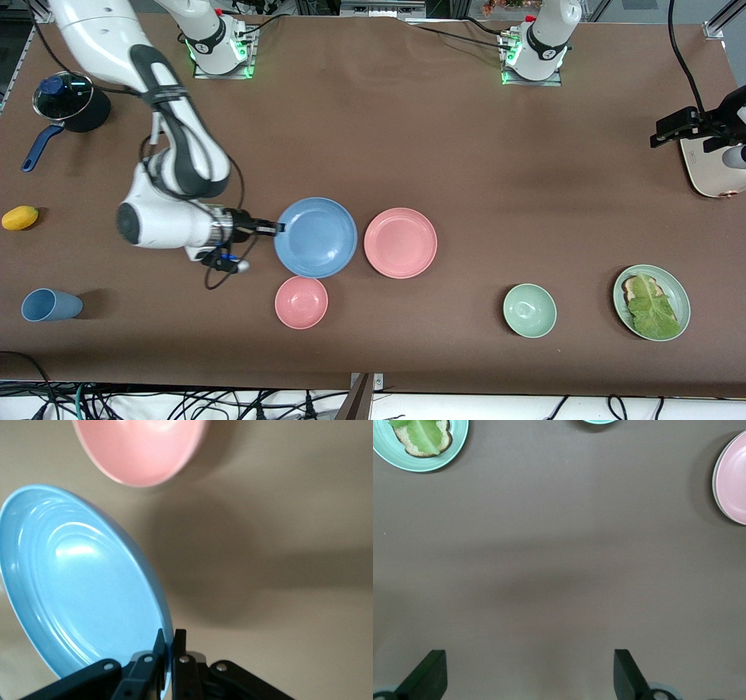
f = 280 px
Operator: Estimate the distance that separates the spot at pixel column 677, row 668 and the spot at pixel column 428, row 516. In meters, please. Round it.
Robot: My estimate is 0.67 m.
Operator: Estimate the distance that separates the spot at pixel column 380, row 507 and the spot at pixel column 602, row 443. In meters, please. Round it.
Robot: My estimate is 0.47 m.
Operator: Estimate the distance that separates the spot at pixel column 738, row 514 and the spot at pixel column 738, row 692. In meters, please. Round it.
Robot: My estimate is 0.46 m.
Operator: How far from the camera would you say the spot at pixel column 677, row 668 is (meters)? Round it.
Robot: The camera is 0.71 m from the spot at pixel column 677, row 668.
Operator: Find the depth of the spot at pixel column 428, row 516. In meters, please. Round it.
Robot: The depth is 0.57 m.
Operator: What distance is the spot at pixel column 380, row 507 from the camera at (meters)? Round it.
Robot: It's about 0.56 m away.
